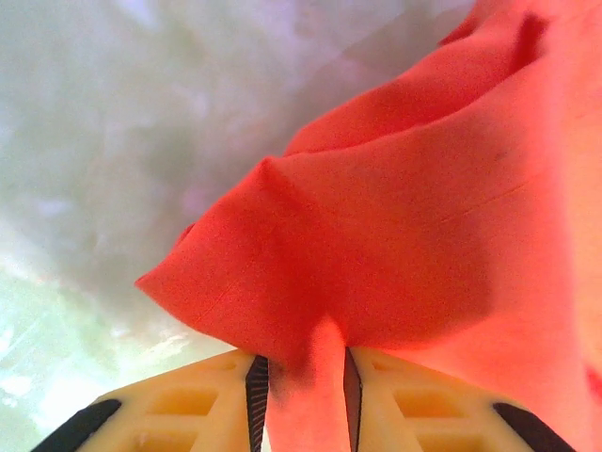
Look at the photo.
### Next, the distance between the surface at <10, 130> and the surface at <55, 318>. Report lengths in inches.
2 inches

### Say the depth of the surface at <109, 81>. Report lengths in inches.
Looks like 4 inches.

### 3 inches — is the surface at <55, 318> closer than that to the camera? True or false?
false

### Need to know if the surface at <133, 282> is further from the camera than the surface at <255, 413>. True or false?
true

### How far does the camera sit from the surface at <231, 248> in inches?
Its depth is about 4 inches.

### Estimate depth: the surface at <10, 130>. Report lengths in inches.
3 inches or so.

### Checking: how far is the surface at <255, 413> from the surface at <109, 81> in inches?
approx 3 inches

